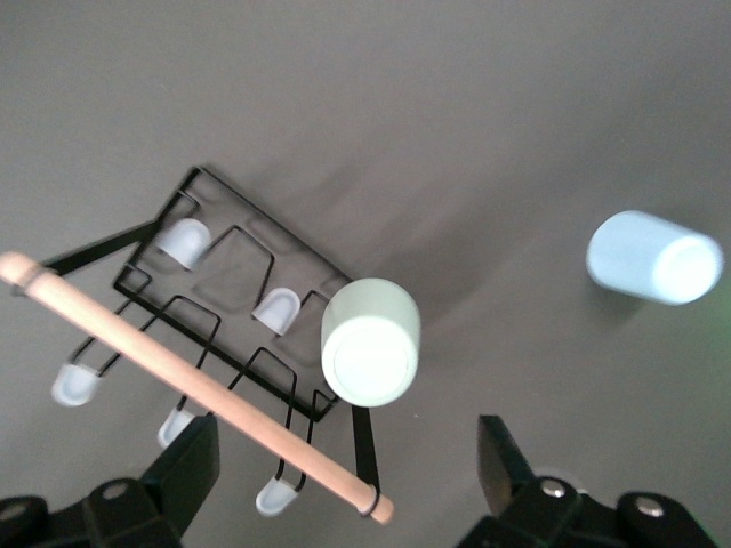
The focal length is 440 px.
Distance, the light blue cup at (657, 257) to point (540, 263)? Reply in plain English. approx 9.9 cm
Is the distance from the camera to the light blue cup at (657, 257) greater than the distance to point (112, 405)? no
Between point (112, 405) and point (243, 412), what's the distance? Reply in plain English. Close to 25.2 cm.
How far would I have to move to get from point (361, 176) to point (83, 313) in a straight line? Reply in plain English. About 24.1 cm apart.
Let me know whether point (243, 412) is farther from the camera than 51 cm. no
